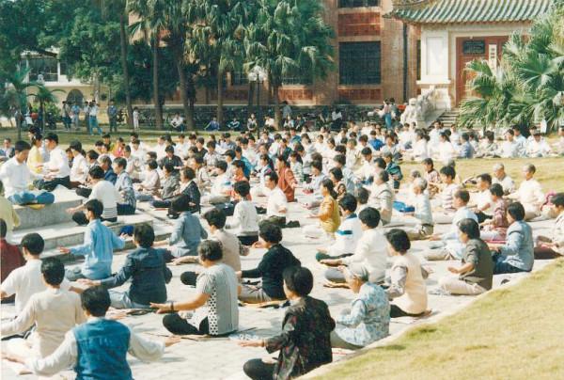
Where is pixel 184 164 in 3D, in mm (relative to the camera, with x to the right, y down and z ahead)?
(-2446, -650, 24719)

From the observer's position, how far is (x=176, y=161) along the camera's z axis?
78.7ft

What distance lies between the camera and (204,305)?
10391 mm

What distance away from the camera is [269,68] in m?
43.0

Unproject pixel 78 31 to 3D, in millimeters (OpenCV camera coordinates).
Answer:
(-10207, -7944, 49312)

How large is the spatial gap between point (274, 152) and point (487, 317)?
1706 cm

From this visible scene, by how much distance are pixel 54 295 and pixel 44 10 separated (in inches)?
1824

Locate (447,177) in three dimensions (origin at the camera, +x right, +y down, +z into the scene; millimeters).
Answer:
(3095, -237, 18344)

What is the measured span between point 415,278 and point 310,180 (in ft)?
49.2

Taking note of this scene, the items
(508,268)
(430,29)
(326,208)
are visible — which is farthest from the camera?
(430,29)

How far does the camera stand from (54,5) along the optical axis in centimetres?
5278

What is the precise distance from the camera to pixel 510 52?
30500mm

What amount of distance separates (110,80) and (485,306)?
40203 mm

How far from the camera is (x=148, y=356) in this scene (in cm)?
780

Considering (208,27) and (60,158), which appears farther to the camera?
(208,27)

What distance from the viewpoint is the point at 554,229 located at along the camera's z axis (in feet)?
47.6

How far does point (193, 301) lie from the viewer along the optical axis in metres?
10.1

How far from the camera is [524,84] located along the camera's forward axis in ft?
94.3

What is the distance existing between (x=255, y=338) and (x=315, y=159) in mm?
10789

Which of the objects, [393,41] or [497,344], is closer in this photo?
[497,344]

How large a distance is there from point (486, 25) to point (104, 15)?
1774 cm

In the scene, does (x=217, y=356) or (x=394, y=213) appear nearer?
(x=217, y=356)

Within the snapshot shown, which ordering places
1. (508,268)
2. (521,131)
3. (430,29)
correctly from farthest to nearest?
(430,29), (521,131), (508,268)
